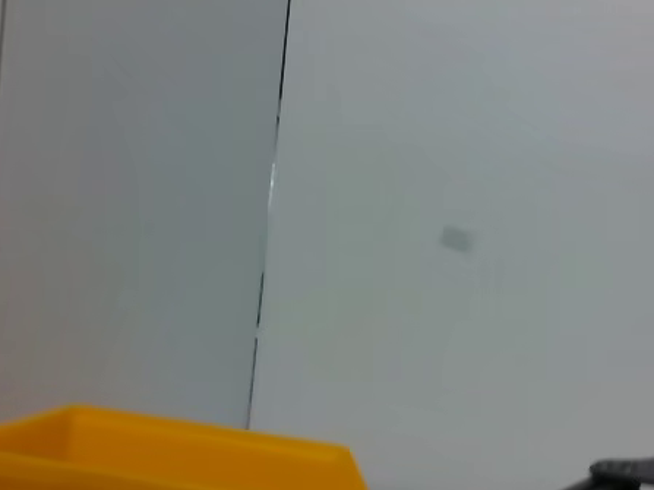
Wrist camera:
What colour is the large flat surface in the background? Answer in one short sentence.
It is a pale grey or off-white.
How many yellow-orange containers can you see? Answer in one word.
One
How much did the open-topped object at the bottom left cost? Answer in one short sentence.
I can't tell its price from a photo.
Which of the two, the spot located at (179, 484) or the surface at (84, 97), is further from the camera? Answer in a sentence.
For the spot located at (179, 484) versus the surface at (84, 97), the deeper object is the surface at (84, 97).
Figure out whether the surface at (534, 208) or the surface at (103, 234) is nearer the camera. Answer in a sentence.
Weighing the surface at (103, 234) against the surface at (534, 208) for camera distance, the nearer is the surface at (103, 234).
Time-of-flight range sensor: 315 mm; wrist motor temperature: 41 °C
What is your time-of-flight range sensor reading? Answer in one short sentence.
My time-of-flight range sensor reads 315 mm.
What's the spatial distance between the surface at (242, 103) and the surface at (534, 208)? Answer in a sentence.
The straight-line distance between the surface at (242, 103) and the surface at (534, 208) is 29.4 cm.
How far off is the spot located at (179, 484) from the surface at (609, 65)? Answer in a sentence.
The direct distance between the surface at (609, 65) and the spot located at (179, 484) works out to 60.7 cm.
